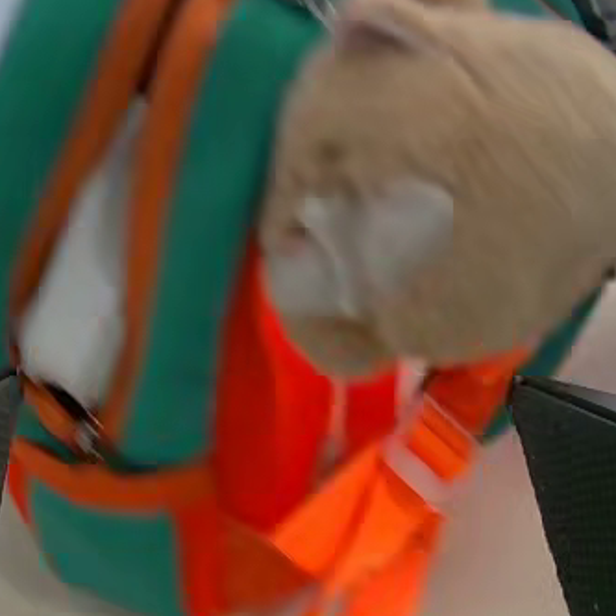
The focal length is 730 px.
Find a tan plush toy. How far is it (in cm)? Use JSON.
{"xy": [457, 197], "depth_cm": 11.9}
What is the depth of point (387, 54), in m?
0.120
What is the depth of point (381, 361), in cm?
14.3
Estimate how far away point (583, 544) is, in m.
0.085
